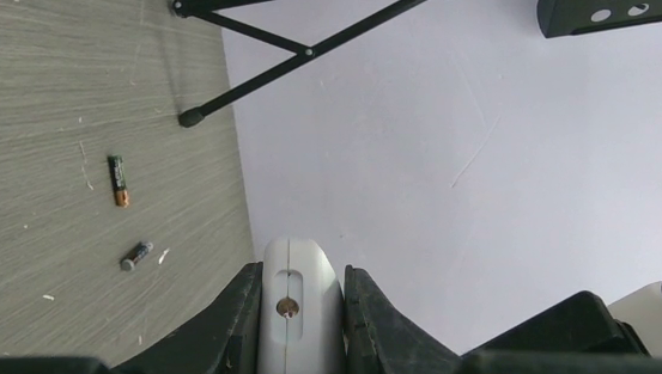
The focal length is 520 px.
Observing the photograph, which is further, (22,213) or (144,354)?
(22,213)

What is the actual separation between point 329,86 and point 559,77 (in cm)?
31.8

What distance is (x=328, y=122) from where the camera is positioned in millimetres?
776

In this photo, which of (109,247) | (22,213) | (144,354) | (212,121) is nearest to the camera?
(144,354)

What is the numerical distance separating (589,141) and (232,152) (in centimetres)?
50.3

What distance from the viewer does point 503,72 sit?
2.414ft

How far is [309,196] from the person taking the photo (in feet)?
2.625

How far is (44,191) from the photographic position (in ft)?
1.129

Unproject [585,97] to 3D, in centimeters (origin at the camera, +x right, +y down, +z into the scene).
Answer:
(35.1, -12.3, 73.1)

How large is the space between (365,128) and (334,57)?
0.365ft

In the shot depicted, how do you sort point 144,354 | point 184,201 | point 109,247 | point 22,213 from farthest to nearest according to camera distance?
point 184,201, point 109,247, point 22,213, point 144,354

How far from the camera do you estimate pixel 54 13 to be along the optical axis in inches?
14.76

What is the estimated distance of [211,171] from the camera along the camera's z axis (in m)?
0.652

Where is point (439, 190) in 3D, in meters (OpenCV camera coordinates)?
(0.162, 0.006, 0.778)

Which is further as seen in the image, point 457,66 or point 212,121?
point 457,66

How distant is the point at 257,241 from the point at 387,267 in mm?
208

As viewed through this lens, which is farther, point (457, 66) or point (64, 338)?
point (457, 66)

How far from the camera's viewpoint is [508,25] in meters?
0.724

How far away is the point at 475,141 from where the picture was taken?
75.8 centimetres

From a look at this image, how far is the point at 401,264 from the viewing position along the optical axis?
2.646ft

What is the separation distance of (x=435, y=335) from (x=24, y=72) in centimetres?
68.6

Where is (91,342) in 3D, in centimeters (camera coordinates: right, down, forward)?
(-18.1, 11.7, 37.6)

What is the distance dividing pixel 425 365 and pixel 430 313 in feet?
2.541
